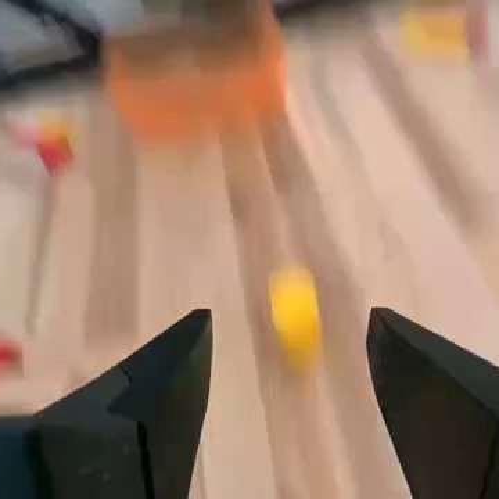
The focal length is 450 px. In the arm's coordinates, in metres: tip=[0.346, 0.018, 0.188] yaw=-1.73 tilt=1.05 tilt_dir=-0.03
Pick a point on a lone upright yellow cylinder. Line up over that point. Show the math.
Lone upright yellow cylinder: pixel (295, 318)
Going straight down, the gripper lands at: (339, 495)
Offset right in the image ≈ -0.013 m
Offset up in the image ≈ 0.090 m
Image right, in the arm's axes = (cos(yaw), sin(yaw)) = (cos(-1.73), sin(-1.73)) = (-0.159, -0.987)
Image up, in the arm's axes = (-sin(yaw), cos(yaw)) = (0.987, -0.159)
Move = offset right * image right + offset up * image up = -0.013 * (-0.159, -0.987) + 0.090 * (0.987, -0.159) = (0.091, -0.001) m
New position = tip + move = (0.346, 0.018) + (0.091, -0.001) = (0.437, 0.017) m
Distance to move = sqrt(0.091^2 + (-0.001)^2) = 0.091 m
Lined up before the move (within 0.02 m)? 0.091 >= 0.02, so no
